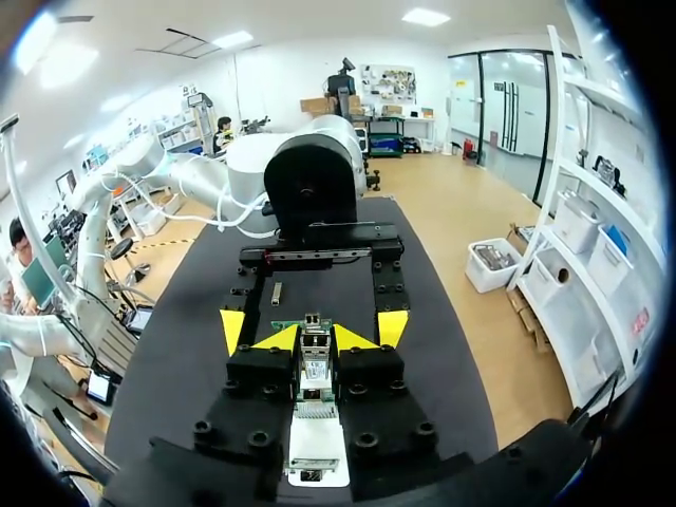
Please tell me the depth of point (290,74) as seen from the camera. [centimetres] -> 268.5 centimetres
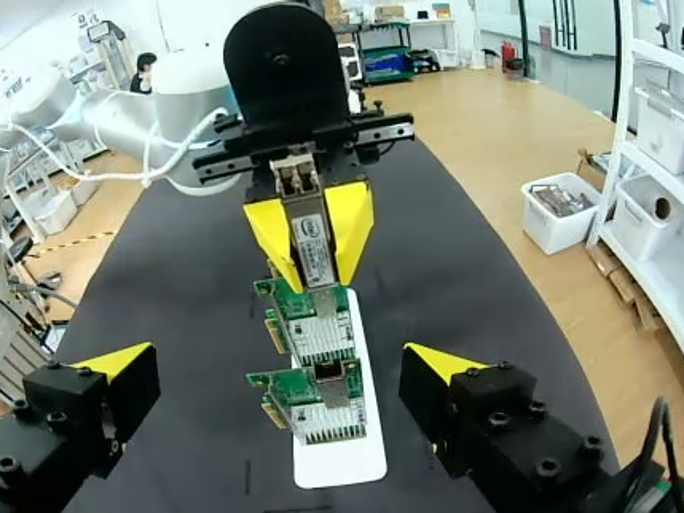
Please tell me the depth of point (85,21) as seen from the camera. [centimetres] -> 247.9 centimetres
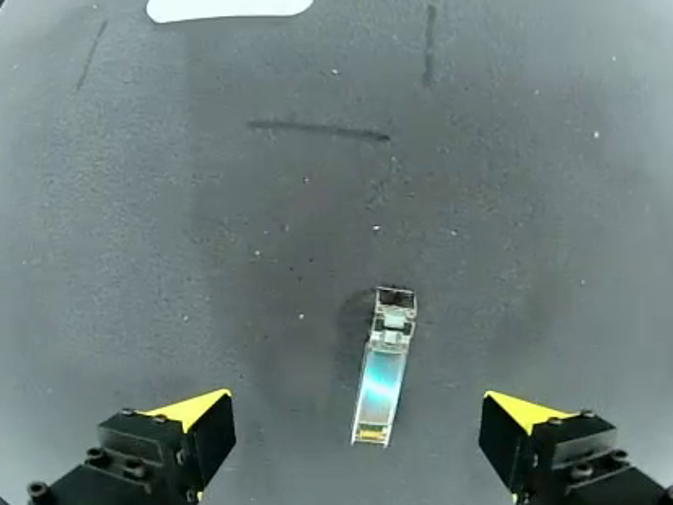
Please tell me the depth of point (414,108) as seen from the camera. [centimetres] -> 11.8 centimetres
